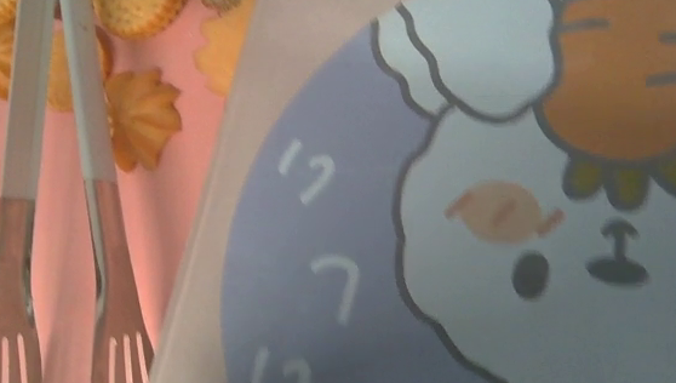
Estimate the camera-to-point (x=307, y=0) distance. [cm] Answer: It's about 13.0 centimetres away.
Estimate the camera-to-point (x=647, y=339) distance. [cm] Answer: It's about 10.9 centimetres away.
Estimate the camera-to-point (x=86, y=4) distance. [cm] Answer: It's about 20.4 centimetres away.
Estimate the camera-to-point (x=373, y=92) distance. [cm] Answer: It's about 12.6 centimetres away.
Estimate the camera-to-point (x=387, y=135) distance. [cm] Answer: It's about 12.5 centimetres away.
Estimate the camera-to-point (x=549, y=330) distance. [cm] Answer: It's about 11.3 centimetres away.
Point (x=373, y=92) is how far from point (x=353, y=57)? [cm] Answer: Close to 1.0 centimetres.
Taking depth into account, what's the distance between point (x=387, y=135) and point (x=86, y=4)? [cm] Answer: I get 15.4 centimetres.
